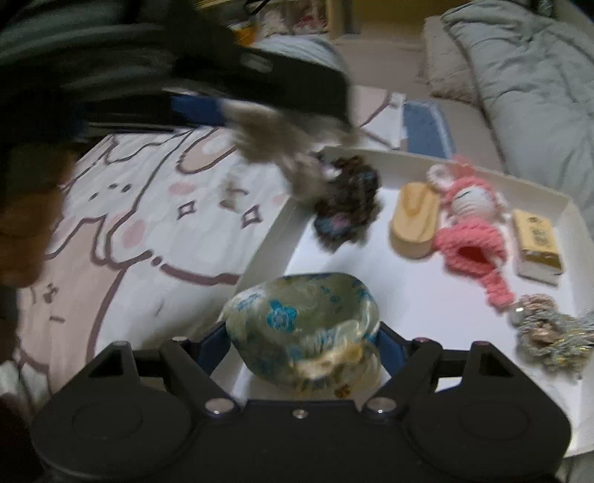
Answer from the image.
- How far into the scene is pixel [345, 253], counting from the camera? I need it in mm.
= 256
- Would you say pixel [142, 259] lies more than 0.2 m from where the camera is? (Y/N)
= Y
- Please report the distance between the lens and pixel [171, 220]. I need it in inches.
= 12.5
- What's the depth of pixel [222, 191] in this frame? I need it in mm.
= 344
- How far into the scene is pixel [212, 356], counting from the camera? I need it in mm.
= 108
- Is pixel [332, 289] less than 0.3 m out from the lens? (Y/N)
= Y
